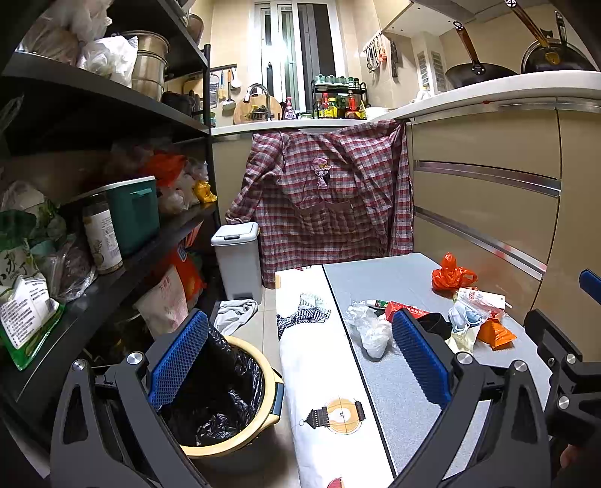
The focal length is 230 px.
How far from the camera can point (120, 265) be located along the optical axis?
13.91 inches

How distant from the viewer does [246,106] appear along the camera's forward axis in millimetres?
1313

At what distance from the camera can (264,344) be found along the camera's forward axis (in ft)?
2.599

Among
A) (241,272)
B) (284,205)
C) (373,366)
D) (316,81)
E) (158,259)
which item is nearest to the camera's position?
(373,366)

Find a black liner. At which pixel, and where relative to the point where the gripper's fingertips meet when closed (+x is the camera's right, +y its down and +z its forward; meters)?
(222,394), offset (-0.158, 0.266, 0.243)

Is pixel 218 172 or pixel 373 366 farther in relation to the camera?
pixel 218 172

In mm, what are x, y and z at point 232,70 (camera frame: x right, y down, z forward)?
(-514, -1311, 1321)

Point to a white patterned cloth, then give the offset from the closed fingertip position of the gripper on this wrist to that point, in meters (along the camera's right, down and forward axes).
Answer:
[319, 375], offset (0.029, 0.169, 0.187)

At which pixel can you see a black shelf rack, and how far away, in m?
(115,289), 0.300 m

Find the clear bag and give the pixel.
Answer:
(370,330)

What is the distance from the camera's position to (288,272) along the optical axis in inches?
24.75

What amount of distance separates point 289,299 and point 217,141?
0.879 m

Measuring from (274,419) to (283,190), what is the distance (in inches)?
37.82

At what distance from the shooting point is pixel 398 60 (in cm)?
101.0

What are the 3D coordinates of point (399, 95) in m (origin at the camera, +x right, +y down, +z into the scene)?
(0.593, -0.900, 1.092)

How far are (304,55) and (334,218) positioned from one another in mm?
1452

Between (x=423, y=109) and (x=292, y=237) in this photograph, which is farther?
(x=292, y=237)

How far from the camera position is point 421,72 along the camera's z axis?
1.006 m

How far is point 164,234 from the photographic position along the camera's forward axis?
0.567 m

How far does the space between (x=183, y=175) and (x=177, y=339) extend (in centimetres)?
104.2

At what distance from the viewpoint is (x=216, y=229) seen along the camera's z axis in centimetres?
110.1
